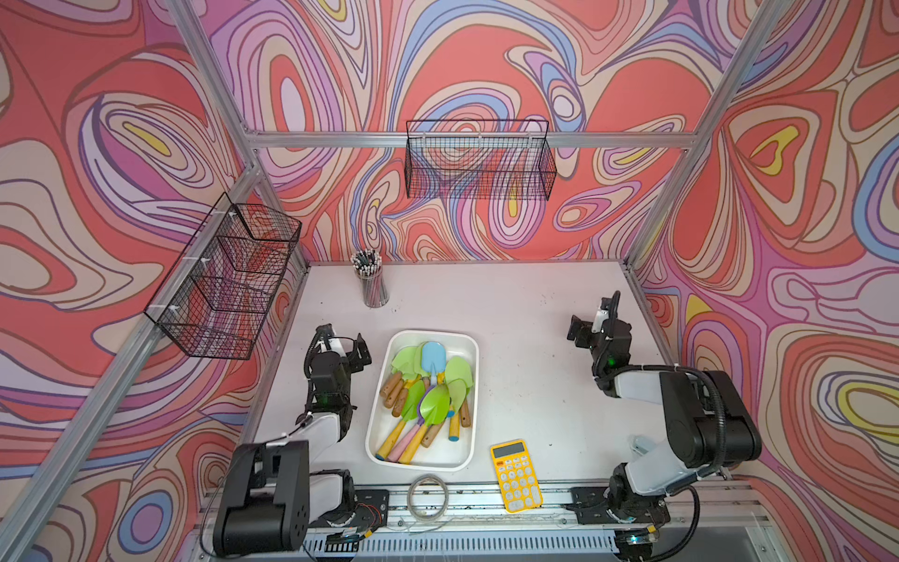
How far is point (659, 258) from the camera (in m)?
1.109
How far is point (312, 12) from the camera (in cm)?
72.9
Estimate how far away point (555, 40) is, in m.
0.775
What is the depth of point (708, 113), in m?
0.854
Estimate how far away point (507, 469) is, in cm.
78.8
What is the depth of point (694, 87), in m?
0.828
